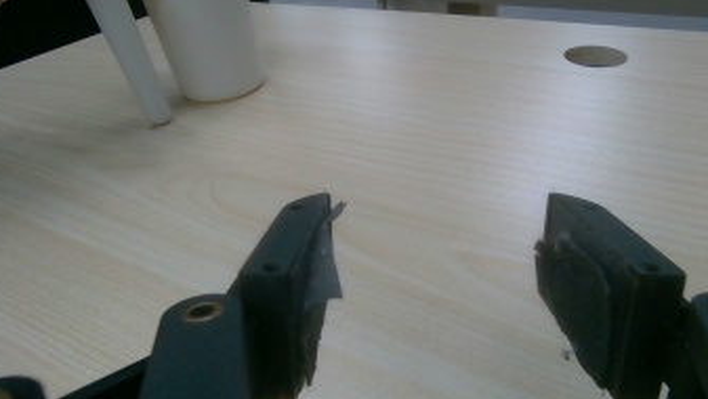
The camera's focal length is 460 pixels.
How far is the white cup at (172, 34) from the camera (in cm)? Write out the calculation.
Real size ≈ 9.6 cm
Opposite edges: (117, 55), (249, 6)
Apparent size = √((249 - 117)² + (55 - 6)²) = 141 px
Depth = focal length × real size / apparent size = 460 × 9.6 / 141 = 31.3 cm
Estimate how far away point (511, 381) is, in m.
0.162
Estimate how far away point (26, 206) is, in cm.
26.6
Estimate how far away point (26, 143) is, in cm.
32.8
